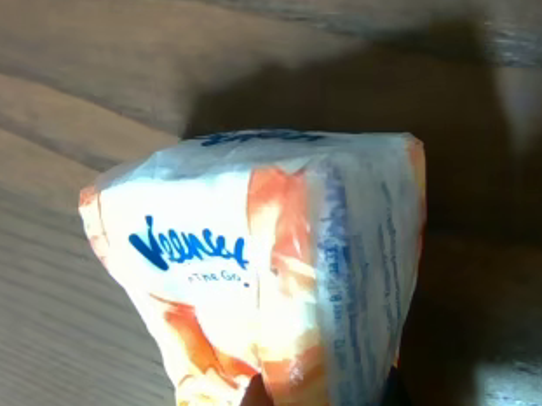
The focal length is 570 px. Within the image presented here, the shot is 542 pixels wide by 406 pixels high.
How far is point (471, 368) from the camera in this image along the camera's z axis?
0.09 m

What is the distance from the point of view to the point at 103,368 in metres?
0.15

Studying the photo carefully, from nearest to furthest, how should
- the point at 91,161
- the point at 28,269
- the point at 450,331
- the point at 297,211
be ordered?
the point at 297,211 → the point at 450,331 → the point at 91,161 → the point at 28,269

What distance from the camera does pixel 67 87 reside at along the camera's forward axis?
0.395ft

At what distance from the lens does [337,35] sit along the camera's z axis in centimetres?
8.4

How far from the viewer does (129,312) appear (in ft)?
0.44

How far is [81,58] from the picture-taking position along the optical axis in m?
0.12

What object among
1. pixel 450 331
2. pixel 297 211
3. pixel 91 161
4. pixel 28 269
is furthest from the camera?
pixel 28 269

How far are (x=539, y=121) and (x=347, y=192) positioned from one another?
0.03 m

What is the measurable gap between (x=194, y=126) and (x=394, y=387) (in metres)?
0.06

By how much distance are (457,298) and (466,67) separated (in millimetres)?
36

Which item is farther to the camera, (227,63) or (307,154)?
(227,63)

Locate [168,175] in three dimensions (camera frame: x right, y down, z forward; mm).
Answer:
(-15, -4, 83)

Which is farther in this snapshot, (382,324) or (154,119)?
(154,119)

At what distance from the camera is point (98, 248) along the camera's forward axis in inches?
3.75

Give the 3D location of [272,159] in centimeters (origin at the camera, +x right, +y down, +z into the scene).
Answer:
(0.0, -0.6, 7.2)

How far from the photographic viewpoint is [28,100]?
128 mm

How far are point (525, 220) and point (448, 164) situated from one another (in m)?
0.01

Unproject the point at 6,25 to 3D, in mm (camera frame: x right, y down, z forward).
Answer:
(-56, -38, 124)

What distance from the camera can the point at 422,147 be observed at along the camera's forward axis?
0.261ft

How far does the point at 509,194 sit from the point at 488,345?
26 millimetres

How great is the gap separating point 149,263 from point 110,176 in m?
0.01

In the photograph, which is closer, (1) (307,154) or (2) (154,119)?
(1) (307,154)
